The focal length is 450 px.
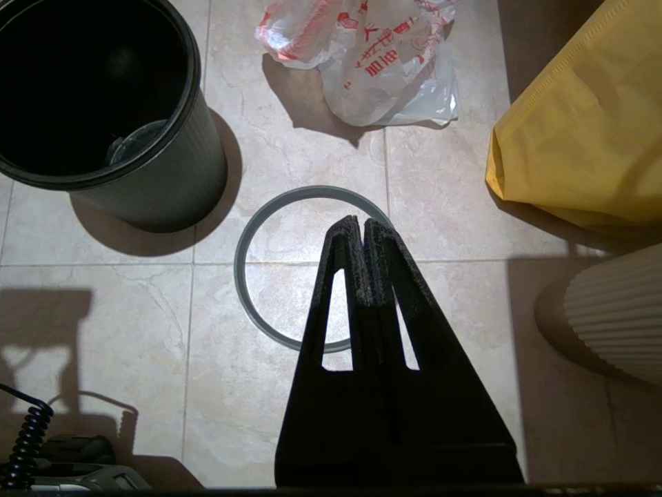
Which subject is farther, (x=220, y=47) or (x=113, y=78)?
(x=220, y=47)

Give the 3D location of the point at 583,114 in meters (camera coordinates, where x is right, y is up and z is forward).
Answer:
(0.295, 0.156, 0.516)

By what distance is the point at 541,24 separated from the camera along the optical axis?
30.27 inches

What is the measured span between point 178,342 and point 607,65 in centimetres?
64.8

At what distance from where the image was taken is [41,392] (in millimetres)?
646

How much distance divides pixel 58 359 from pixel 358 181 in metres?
0.534

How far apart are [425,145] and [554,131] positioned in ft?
0.705

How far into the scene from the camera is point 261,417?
63.6cm

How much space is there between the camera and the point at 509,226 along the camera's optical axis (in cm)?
70.0

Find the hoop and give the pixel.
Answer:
(238, 269)

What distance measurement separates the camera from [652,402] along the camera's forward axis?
2.110ft

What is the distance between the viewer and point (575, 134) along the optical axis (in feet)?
1.755

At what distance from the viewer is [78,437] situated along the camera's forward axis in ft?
1.925

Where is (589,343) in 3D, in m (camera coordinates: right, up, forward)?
(0.329, -0.121, 0.560)

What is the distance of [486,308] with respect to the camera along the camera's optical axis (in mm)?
673

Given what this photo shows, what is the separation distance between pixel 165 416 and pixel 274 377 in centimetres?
16.6
